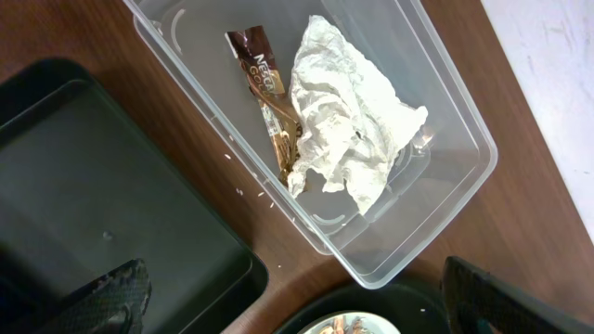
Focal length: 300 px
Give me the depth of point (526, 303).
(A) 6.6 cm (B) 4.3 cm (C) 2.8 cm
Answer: (A) 6.6 cm
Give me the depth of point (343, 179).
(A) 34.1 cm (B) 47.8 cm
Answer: (A) 34.1 cm
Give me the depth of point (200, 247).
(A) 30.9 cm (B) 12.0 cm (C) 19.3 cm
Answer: (A) 30.9 cm
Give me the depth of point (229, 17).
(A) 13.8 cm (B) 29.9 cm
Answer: (B) 29.9 cm
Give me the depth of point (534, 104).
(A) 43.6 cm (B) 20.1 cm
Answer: (A) 43.6 cm
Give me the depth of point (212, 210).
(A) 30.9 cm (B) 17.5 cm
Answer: (A) 30.9 cm
